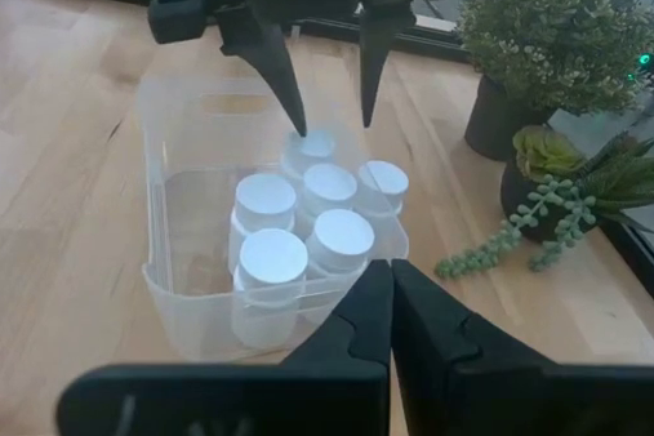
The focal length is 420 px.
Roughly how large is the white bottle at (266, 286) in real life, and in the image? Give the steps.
Actual size: about 6.7 cm
Endpoints: (255, 347), (278, 230)
Size in pixels = sqrt((278 - 255)^2 + (347 - 230)^2) = 119 px
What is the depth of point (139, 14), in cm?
54.8
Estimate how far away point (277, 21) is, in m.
0.247
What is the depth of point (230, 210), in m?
0.334
